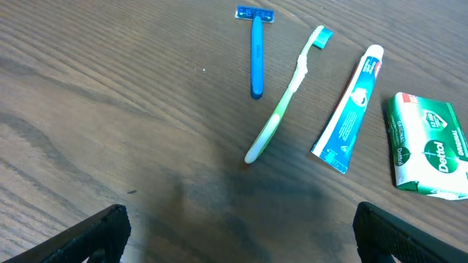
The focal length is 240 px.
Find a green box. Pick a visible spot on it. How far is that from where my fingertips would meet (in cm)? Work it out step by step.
Where the fingertips would meet: at (233, 216), depth: about 9.5 cm
Green box: at (428, 141), depth: about 18.9 cm
Ahead = object depth - fingertip depth = 18.9 - 9.5 = 9.4 cm
Right of the fingertips: about 15.5 cm
Down from the fingertips: about -2.6 cm
Total distance = sqrt(ahead^2 + right^2 + down^2) = sqrt(9.4^2 + 15.5^2 + (-2.6)^2) = 18.3 cm
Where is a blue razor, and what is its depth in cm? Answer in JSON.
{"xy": [249, 13], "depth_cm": 25.6}
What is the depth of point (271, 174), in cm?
18.8
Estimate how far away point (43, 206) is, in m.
0.156
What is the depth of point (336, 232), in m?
0.176
